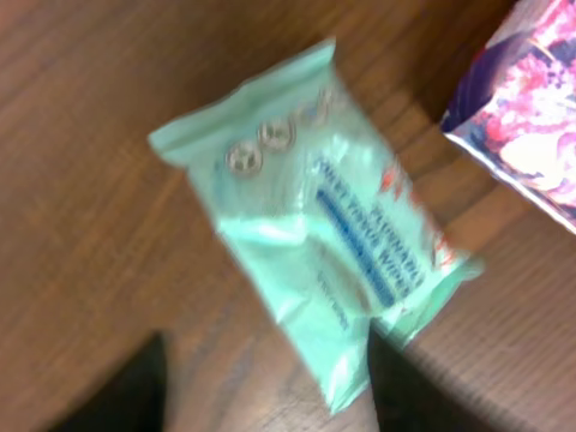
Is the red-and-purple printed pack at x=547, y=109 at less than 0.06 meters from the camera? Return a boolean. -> false
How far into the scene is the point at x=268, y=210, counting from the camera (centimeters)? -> 13.6 centimeters
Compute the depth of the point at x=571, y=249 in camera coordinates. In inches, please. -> 6.9 inches
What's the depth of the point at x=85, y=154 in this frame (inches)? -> 7.3 inches
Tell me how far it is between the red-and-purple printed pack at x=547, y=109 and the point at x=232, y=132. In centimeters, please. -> 10.4 centimeters
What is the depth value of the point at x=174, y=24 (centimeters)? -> 18.0 centimeters
